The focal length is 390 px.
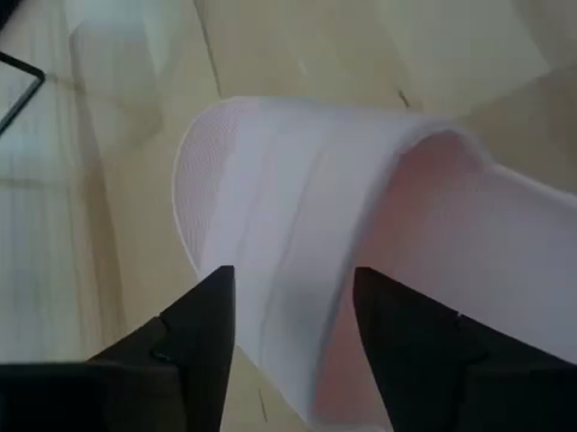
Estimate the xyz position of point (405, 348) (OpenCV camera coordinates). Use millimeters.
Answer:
(23, 26, 79)

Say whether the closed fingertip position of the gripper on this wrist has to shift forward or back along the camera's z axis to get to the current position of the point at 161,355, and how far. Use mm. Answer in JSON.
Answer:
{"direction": "back", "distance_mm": 52}

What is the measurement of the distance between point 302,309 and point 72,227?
0.249m

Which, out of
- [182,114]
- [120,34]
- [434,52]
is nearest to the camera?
[434,52]

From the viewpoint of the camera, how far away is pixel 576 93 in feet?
0.445

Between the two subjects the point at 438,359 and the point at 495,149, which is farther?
the point at 495,149

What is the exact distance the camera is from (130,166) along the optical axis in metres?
0.259

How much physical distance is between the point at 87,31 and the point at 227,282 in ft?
1.057

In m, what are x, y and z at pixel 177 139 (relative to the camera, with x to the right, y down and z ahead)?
(-0.069, -0.047, 0.238)

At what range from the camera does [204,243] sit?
15.3 cm

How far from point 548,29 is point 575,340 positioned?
10.6 centimetres

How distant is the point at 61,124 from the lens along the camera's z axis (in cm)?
31.8

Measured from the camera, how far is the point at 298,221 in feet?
0.366

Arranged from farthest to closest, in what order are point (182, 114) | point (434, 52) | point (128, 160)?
point (128, 160) → point (182, 114) → point (434, 52)

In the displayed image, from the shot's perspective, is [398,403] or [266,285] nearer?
[398,403]

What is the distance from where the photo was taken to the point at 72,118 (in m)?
0.310

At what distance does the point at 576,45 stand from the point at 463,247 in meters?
0.078

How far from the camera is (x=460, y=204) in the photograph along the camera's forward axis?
0.476ft

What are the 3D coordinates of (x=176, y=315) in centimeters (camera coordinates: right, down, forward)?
(-2.2, 1.9, 7.3)

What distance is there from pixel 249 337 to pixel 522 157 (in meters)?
0.113

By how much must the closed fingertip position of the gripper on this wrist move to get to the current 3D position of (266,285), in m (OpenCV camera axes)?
(-0.009, 0.001, 0.009)

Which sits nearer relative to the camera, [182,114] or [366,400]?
[366,400]

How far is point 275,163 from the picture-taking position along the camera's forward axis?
125mm

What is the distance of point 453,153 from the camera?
142mm

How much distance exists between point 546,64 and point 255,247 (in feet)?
0.393

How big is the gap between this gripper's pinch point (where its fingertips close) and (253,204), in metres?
0.034

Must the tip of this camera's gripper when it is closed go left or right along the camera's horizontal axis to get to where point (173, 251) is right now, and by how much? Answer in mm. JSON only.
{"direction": "left", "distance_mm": 70}
